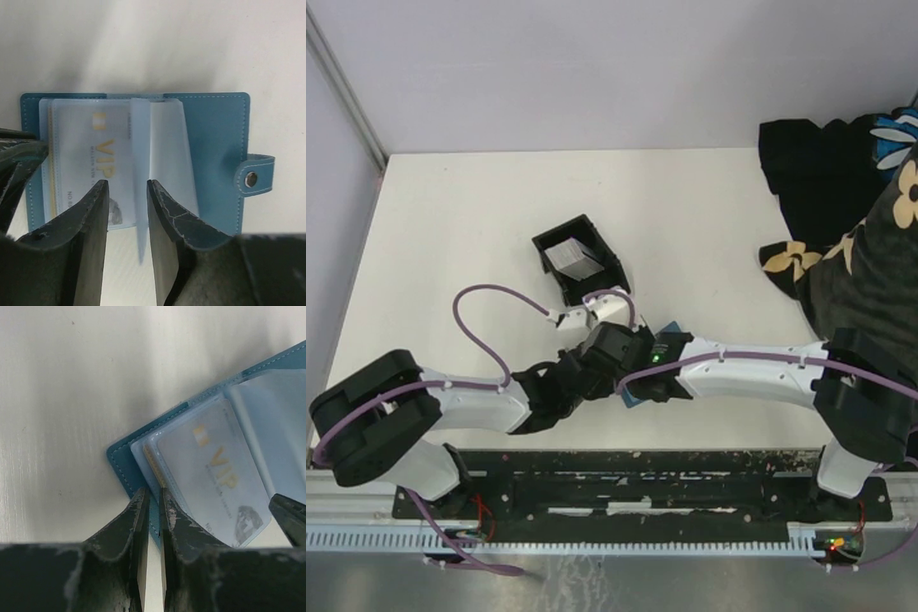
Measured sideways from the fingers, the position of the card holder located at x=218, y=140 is 5.7 centimetres to the right.
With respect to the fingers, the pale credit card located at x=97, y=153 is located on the left.
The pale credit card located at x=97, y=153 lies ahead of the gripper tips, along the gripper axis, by 3.5 centimetres.
